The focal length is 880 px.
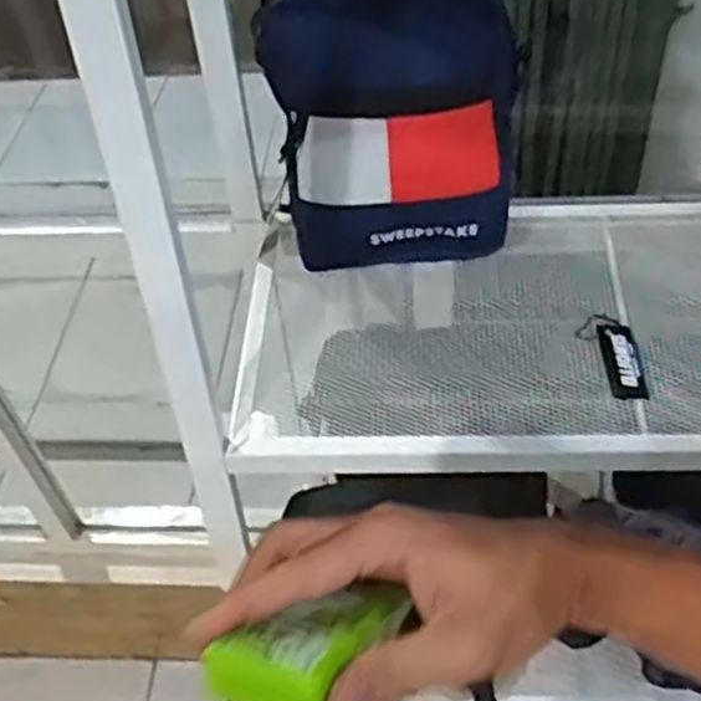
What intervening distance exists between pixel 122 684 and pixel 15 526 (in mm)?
366

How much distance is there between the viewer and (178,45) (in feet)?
2.02

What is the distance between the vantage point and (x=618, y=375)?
586 millimetres

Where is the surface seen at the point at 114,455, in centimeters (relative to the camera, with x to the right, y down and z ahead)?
(-49.6, 22.1, 186.9)

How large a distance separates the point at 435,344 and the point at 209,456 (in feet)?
1.10

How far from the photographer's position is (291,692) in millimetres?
323

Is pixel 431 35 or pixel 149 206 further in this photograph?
pixel 431 35

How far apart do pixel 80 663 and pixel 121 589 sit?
0.28 m

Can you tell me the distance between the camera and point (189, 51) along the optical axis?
0.62 m

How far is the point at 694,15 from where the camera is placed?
1030 millimetres

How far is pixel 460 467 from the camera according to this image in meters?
0.57

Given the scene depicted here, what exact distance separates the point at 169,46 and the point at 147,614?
3.310 ft

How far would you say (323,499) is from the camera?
71.9cm

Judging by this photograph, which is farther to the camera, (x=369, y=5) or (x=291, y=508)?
(x=291, y=508)

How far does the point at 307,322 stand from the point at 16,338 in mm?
1246

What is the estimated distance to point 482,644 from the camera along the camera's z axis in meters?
0.34

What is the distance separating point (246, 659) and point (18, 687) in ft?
4.30

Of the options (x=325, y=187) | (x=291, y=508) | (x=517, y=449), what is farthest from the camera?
(x=291, y=508)

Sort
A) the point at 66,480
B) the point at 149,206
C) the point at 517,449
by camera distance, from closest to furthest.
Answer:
1. the point at 149,206
2. the point at 517,449
3. the point at 66,480

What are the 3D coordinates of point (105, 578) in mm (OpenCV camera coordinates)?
(-359, 333, 1300)

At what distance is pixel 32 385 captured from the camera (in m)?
1.93

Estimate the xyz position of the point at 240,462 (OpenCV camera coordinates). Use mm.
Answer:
(-71, 73, 573)

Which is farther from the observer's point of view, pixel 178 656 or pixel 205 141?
pixel 178 656
